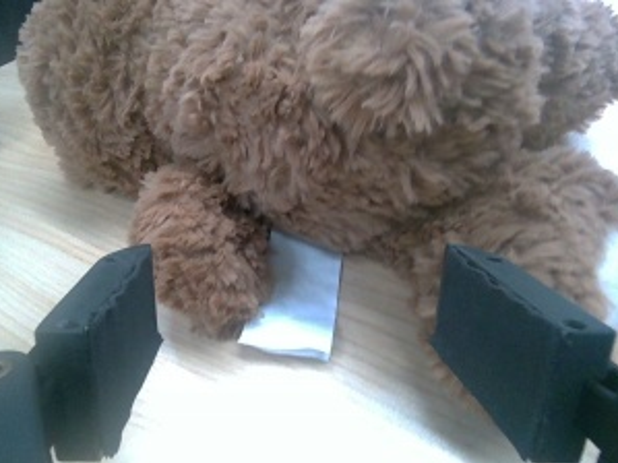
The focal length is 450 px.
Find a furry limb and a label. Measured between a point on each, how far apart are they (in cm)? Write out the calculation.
Furry limb: at (197, 265), depth ~ 17.3 cm
Label: at (296, 296), depth ~ 18.7 cm
Gap in the image plane ~ 4.2 cm
Depth gap = 18.7 - 17.3 = 1.4 cm
Straight-line distance = sqrt(gap in the image plane**2 + depth gap**2) = sqrt(4.2**2 + 1.4**2) = 4.4 cm
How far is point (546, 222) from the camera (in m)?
0.14
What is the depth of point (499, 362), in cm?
7.8
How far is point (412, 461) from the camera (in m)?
0.14
